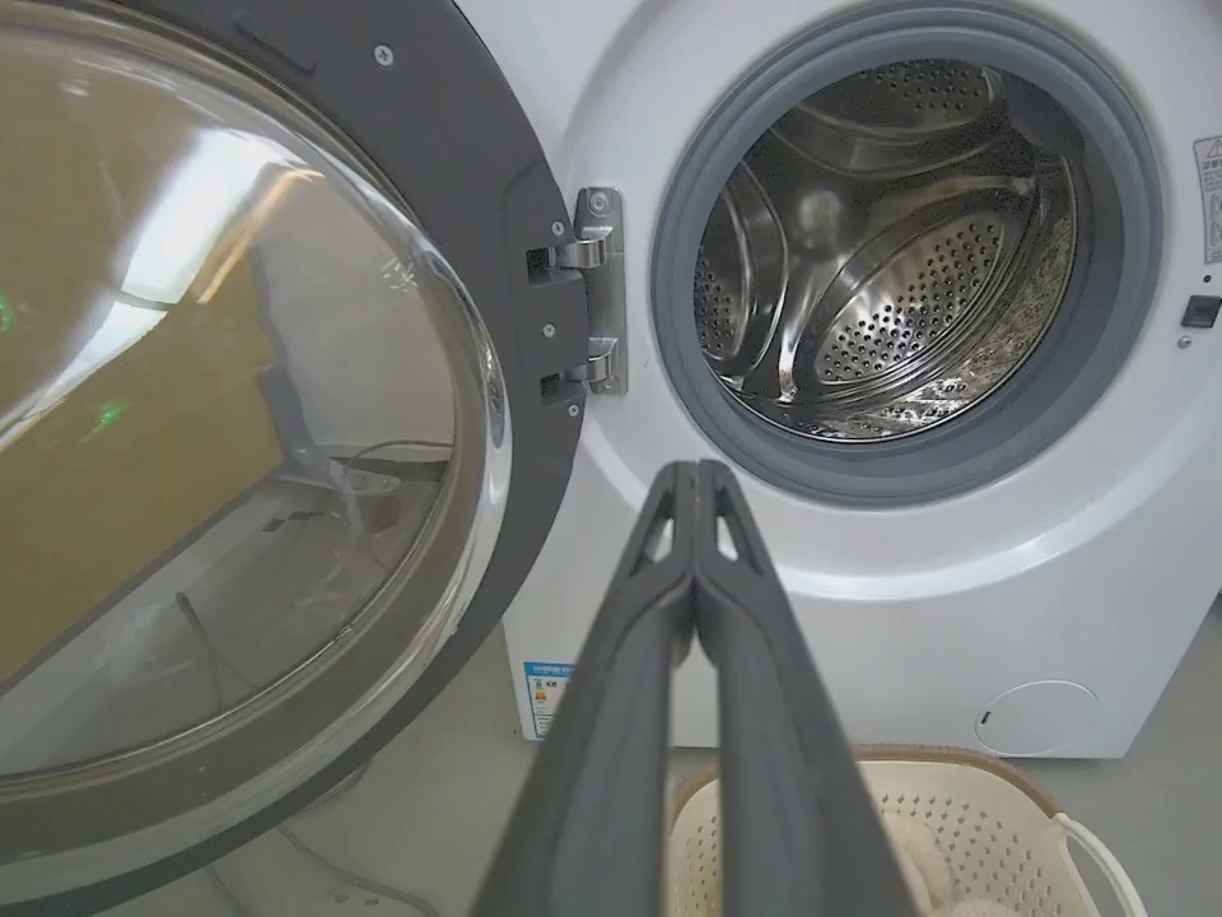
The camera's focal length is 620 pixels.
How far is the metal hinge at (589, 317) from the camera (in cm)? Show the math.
Real span ≈ 13.5 cm
Opposite edges: (586, 187), (592, 391)
Span in pixels = √((592 - 586)² + (391 - 187)²) = 204 px
Depth = focal length · real span / span in pixels = 620 · 13.5 / 204 = 41.0 cm
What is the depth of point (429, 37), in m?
0.261
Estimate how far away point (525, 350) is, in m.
0.352
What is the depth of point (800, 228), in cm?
75.1
